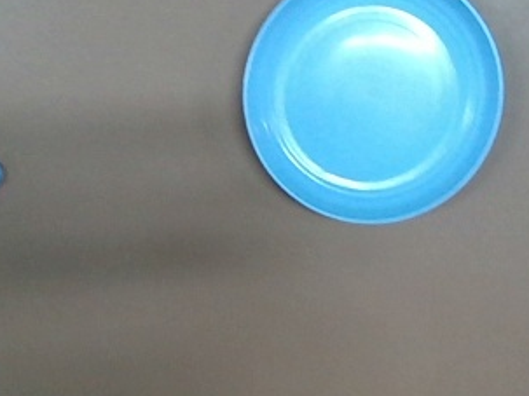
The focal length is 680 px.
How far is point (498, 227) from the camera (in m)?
0.56
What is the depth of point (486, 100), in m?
0.52
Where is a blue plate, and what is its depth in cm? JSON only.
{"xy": [374, 79], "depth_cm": 53.1}
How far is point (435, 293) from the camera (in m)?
0.57
